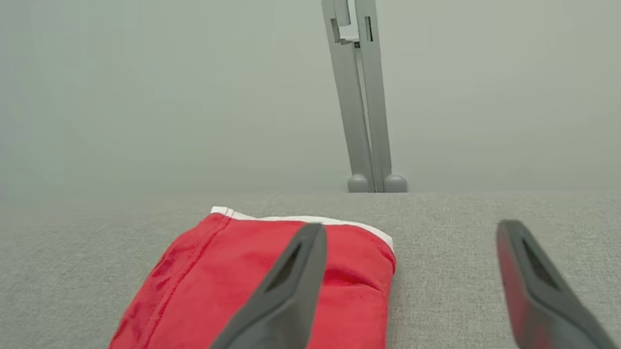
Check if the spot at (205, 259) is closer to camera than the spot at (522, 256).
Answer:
No
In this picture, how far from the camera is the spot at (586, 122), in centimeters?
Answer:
Approximately 59.7 cm
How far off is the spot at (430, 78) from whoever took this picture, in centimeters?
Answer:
Approximately 65.1 cm
